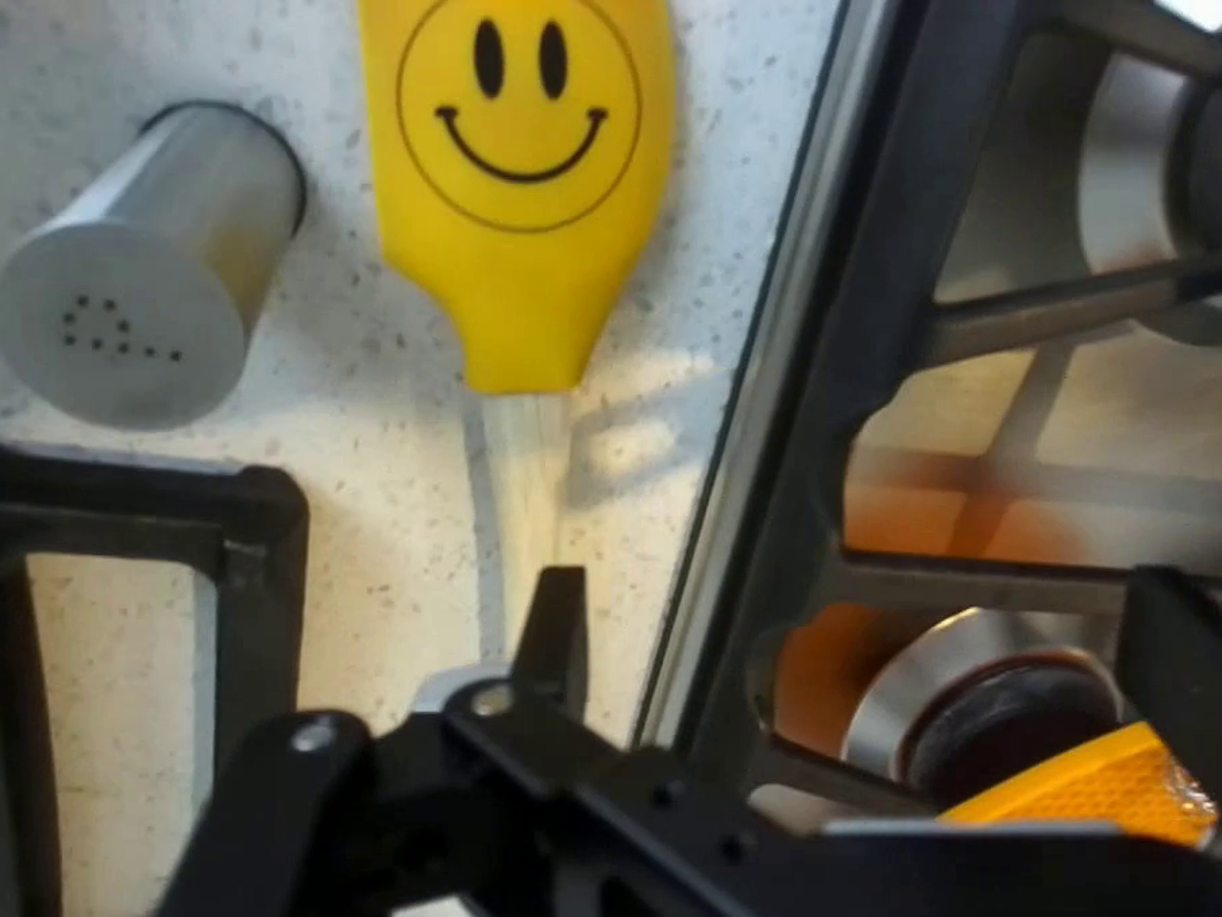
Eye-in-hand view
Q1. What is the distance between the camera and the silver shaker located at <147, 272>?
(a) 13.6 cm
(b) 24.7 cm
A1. (a)

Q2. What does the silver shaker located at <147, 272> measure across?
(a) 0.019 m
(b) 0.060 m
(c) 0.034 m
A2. (c)

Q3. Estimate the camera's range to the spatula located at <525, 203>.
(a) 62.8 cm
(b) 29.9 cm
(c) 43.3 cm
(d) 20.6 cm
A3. (d)

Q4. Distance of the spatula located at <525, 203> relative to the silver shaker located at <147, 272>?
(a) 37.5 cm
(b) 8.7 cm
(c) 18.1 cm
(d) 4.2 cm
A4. (b)

